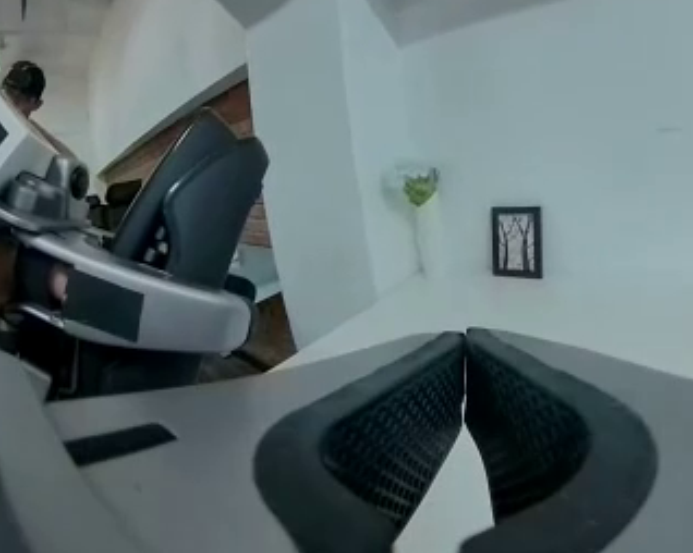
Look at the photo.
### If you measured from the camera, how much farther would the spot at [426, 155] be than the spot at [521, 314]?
0.203m

